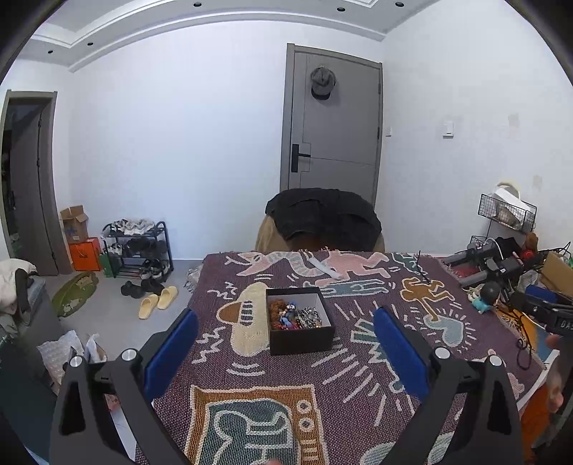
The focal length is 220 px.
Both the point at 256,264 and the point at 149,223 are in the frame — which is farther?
the point at 149,223

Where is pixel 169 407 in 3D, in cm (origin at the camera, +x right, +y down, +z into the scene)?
(-16.1, 22.3, 20.7)

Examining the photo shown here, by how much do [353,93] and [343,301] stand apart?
6.037 ft

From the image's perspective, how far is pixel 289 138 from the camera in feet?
5.389

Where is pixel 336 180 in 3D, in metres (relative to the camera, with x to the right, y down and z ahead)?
(0.435, -0.563, 1.831)

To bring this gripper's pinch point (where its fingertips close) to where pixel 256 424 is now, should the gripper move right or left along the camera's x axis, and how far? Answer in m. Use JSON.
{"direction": "left", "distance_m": 0.039}

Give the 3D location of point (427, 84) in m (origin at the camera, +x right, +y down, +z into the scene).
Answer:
(0.954, -1.090, 0.957)

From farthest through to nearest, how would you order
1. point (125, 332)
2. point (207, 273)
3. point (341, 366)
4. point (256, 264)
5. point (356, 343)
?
point (125, 332), point (256, 264), point (207, 273), point (356, 343), point (341, 366)

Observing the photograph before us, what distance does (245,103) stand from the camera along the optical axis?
148.2 centimetres

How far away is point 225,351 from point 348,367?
20.6 centimetres

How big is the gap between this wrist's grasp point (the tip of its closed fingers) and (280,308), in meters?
0.274

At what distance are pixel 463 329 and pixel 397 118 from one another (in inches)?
66.22

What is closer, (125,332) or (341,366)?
(341,366)

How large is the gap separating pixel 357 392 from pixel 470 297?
0.459m

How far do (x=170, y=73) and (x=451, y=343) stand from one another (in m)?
2.328

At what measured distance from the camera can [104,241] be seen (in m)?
1.524

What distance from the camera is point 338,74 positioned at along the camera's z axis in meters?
1.437

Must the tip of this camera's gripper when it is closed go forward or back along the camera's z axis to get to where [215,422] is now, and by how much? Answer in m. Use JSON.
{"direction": "forward", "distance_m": 0.072}

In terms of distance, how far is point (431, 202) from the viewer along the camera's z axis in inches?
46.45

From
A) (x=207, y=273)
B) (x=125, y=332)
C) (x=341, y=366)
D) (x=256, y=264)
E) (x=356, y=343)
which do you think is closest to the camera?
(x=341, y=366)

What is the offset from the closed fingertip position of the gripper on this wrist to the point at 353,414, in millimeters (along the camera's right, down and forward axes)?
(93, 200, 98)

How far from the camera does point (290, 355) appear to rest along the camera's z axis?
13.19 inches

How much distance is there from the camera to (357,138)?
1699 mm

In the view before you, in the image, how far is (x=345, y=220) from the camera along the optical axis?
85.5cm

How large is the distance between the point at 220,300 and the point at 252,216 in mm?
1476

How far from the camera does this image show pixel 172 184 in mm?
1658

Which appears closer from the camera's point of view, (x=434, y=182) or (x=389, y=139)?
(x=434, y=182)
